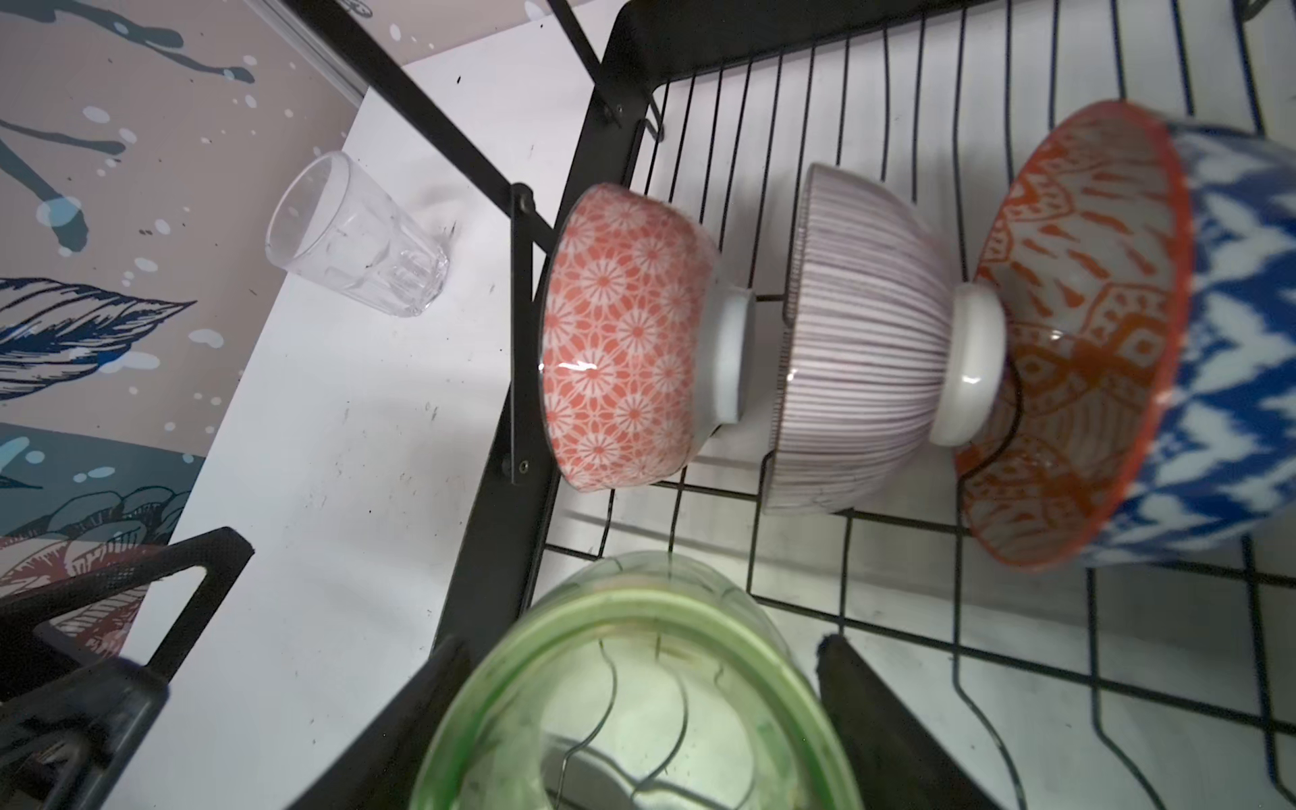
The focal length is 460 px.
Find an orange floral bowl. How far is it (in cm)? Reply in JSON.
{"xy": [1141, 499], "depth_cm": 8.8}
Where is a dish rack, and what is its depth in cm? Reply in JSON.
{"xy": [1104, 687], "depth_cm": 13.8}
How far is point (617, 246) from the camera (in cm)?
14.2
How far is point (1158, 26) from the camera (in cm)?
18.9
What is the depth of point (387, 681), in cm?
27.0
